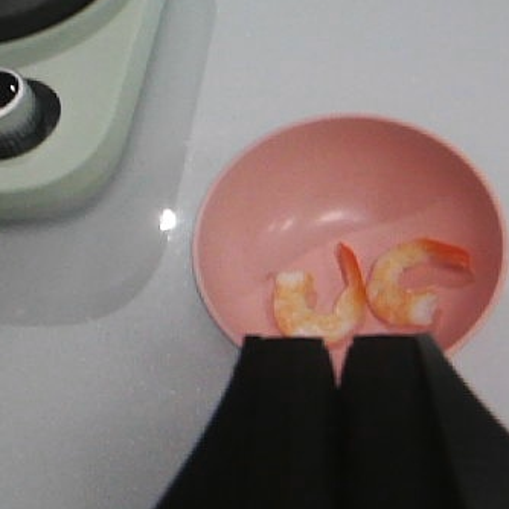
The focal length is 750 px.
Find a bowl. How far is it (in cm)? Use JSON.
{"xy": [368, 183], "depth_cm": 38.1}
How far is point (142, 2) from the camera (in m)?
0.412
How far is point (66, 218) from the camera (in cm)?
40.4
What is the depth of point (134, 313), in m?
0.373
